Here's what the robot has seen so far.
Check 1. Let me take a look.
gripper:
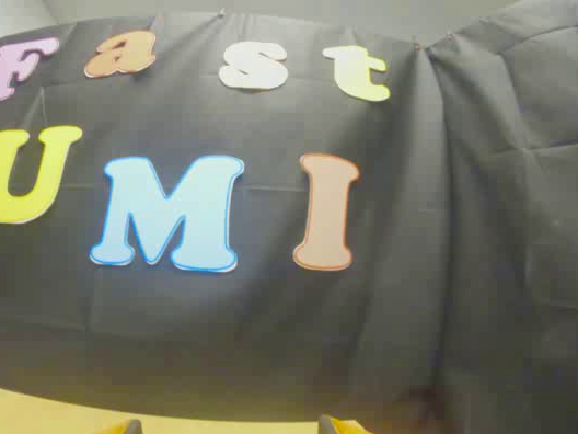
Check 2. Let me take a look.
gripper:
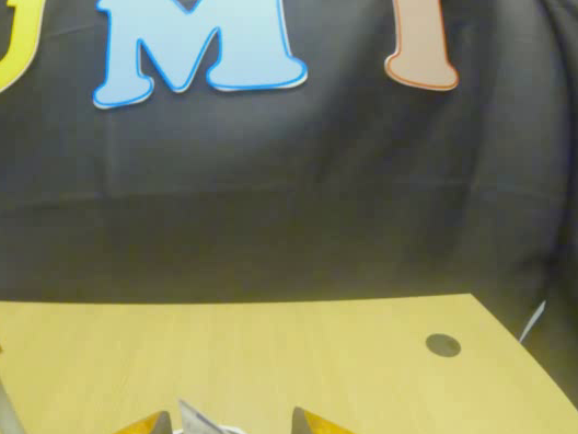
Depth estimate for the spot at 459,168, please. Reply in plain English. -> Along the camera's viewing axis, the spot at 459,168 is 596 mm out.
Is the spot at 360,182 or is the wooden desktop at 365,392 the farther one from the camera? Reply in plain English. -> Measured from the camera, the farther of the spot at 360,182 and the wooden desktop at 365,392 is the spot at 360,182.
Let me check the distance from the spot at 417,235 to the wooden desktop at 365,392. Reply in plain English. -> The spot at 417,235 and the wooden desktop at 365,392 sit about 348 mm from each other.
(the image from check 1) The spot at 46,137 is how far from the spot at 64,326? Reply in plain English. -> Going straight from the spot at 64,326 to the spot at 46,137 covers 592 mm.
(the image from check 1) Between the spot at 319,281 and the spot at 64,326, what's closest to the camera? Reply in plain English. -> Between the spot at 319,281 and the spot at 64,326, the one closer to the camera is the spot at 64,326.
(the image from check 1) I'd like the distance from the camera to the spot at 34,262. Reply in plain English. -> The spot at 34,262 appears at a camera distance of 675 mm.
